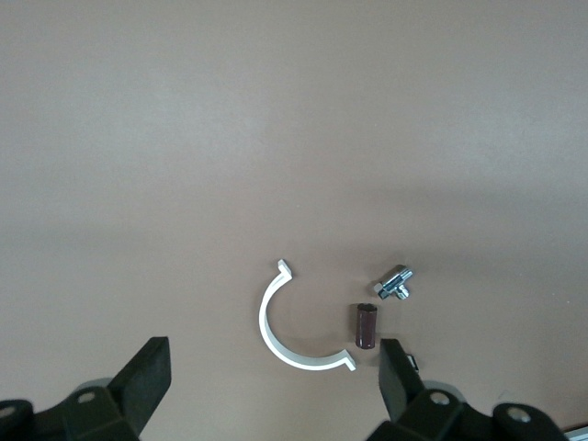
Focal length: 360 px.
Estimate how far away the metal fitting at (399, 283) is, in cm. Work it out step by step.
Real size ≈ 5.7 cm
Edge pixels: (382, 298), (412, 272)
Apparent size = √((412 − 382)² + (298 − 272)²) = 40 px
Distance from the camera = focal length × real size ÷ apparent size = 360 × 5.7 ÷ 40 = 51.3 cm
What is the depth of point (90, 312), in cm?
56.0
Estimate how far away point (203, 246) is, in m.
0.532
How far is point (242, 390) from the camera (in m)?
0.576
